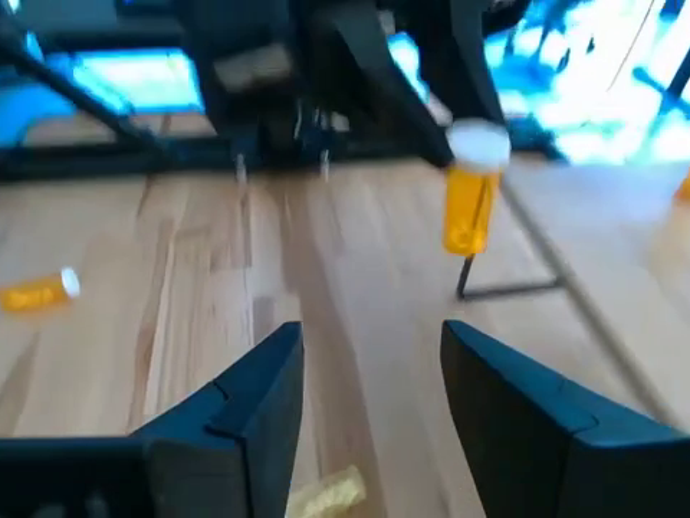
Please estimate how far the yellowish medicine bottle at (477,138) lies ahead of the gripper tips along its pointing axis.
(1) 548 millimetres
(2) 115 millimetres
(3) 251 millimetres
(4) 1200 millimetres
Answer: (2) 115 millimetres
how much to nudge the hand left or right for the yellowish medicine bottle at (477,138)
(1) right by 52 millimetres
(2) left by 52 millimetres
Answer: (1) right by 52 millimetres
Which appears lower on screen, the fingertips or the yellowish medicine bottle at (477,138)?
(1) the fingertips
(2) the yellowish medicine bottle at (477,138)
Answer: (1) the fingertips
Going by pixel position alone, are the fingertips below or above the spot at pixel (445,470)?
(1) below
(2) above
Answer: (2) above
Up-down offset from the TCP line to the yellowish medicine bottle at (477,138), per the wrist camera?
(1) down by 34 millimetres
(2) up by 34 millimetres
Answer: (2) up by 34 millimetres
